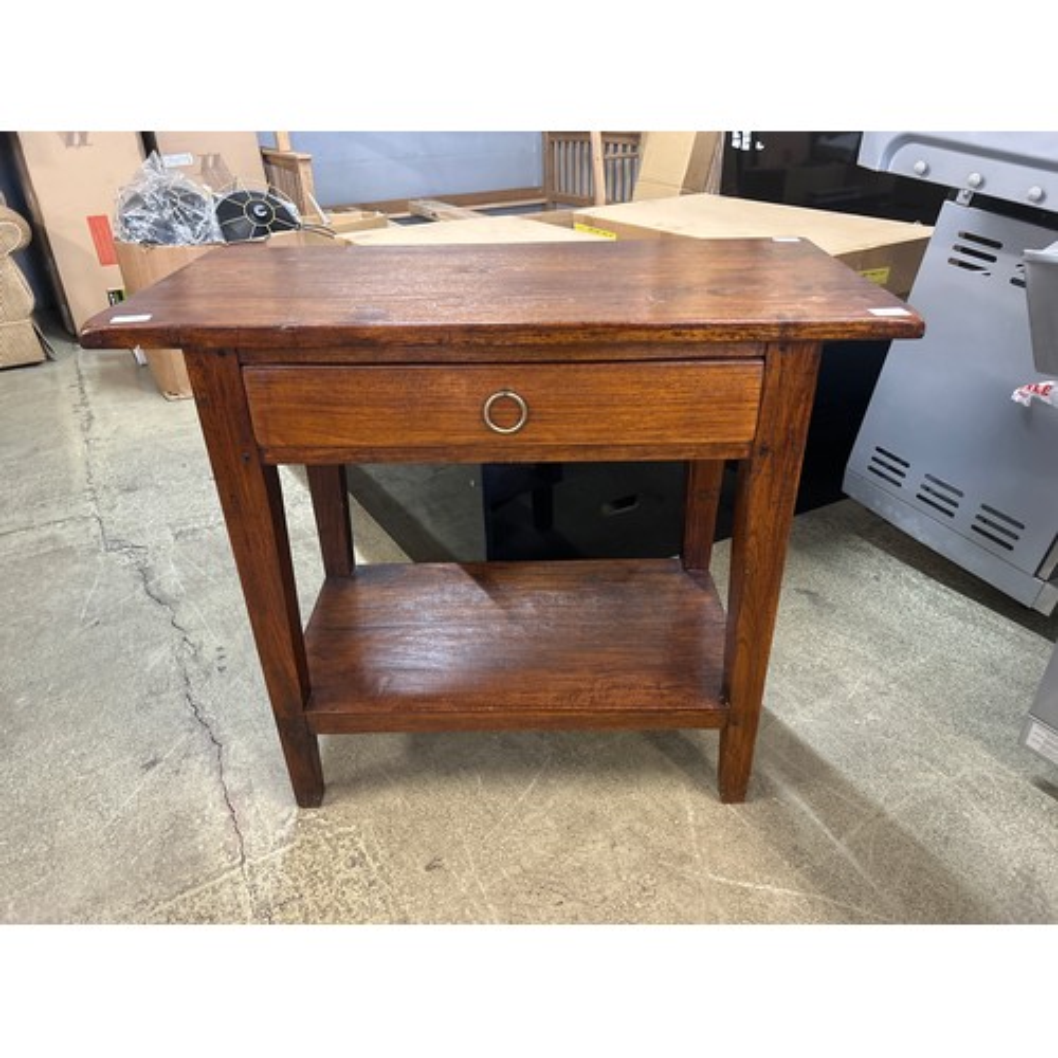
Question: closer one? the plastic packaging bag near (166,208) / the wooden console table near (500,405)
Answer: the wooden console table

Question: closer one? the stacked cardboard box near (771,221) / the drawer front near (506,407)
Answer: the drawer front

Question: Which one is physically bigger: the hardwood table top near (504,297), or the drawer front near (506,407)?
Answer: the hardwood table top

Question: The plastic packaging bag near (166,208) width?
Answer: 0.24 meters

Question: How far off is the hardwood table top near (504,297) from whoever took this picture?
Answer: 1.22 meters

